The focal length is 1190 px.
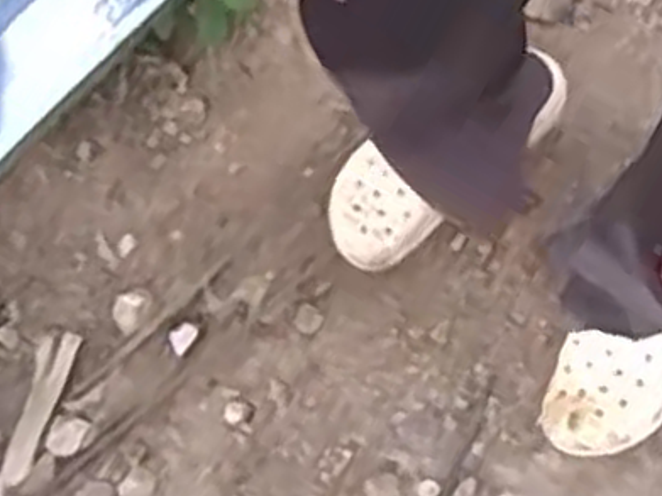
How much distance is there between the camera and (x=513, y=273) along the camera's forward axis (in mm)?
1179

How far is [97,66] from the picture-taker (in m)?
1.215

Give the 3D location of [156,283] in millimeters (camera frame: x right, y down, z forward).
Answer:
(-180, 36, 1247)

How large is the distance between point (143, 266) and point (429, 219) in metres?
0.324

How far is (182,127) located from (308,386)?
1.000ft

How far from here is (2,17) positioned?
123.2 cm

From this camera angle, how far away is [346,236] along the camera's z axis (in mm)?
1129

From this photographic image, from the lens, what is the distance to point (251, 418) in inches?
47.45

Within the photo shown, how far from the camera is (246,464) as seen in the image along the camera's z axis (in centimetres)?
118.7

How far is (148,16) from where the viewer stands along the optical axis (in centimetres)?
125.6

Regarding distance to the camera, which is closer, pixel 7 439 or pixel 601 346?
pixel 601 346

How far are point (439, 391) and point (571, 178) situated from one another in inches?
9.82

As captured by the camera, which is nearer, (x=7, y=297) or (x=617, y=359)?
(x=617, y=359)

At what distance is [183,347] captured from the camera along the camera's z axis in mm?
1234

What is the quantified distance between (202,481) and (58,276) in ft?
0.861

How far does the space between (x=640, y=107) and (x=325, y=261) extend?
354 millimetres

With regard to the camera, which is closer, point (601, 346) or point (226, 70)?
point (601, 346)

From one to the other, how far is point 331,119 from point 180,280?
0.753ft

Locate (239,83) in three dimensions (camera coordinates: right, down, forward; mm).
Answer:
(-98, -176, 1263)

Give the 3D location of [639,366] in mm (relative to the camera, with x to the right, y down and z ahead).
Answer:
(278, 106, 1075)

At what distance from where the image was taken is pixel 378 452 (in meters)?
1.178
